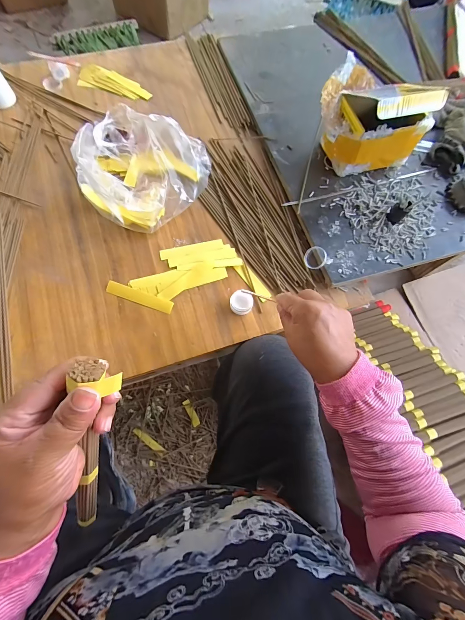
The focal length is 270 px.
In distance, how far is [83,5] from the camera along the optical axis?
4.603 ft

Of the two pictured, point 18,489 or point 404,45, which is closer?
point 18,489

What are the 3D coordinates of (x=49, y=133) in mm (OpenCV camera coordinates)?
(-371, -356, 549)

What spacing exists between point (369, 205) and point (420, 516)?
1.531 feet

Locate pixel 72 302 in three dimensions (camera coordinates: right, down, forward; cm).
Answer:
(-25.8, -1.3, 43.8)

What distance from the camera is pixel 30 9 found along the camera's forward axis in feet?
4.380

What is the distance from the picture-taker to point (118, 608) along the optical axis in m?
0.191

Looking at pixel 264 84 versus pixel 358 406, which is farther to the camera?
pixel 264 84

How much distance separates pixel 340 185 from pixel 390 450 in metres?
0.460

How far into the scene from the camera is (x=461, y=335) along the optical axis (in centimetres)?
88.0

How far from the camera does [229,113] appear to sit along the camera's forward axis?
59.2 cm

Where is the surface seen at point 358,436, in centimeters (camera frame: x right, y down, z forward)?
(12.8, 12.9, 27.6)

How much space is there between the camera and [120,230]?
1.596ft

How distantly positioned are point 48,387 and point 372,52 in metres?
0.986

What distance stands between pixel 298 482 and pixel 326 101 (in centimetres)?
64.3

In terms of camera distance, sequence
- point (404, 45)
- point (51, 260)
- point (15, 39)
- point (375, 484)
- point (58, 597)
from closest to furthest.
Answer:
point (58, 597), point (375, 484), point (51, 260), point (404, 45), point (15, 39)

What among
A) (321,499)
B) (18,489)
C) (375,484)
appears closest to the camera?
(18,489)

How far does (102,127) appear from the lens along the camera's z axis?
0.490 meters

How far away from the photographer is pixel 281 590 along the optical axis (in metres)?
0.177

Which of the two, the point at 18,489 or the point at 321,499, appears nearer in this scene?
the point at 18,489

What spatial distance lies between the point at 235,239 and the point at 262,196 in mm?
106

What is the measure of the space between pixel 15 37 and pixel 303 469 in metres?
2.132

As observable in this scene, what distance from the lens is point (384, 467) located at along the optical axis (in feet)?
0.891
